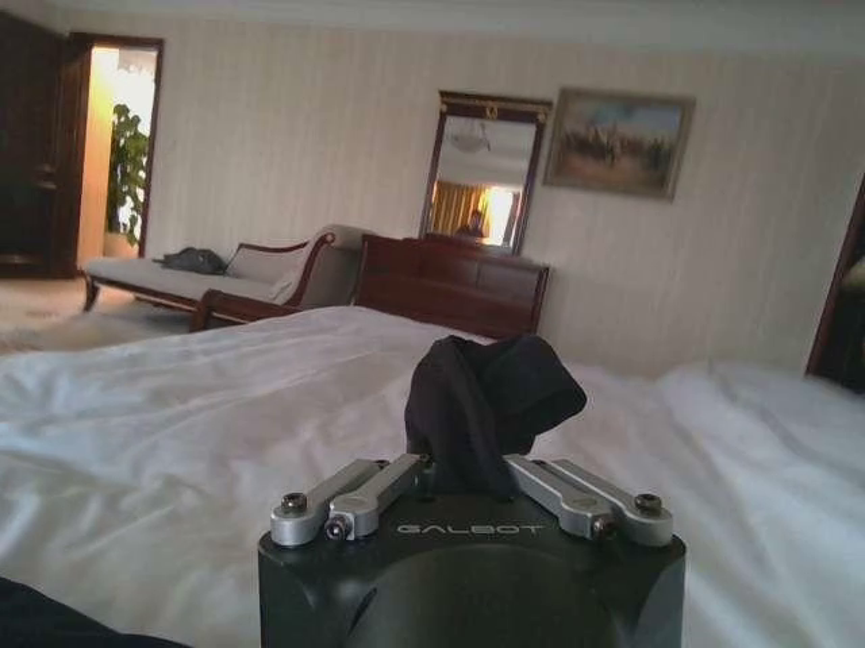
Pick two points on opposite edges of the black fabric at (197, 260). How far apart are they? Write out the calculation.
True span: about 43.8 cm
Edges: (164, 256), (225, 264)
Apparent span = sqrt((225 - 164)^2 + (264 - 256)^2) = 62 px
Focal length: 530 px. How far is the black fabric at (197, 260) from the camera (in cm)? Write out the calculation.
Depth = focal length * true span / apparent span = 530 * 43.8 / 62 = 374.4 cm
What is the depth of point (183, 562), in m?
0.406
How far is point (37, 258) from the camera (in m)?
4.450
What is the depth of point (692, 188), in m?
3.225
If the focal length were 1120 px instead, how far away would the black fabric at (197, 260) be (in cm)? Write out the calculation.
Depth = focal length * true span / apparent span = 1120 * 43.8 / 62 = 791.2 cm
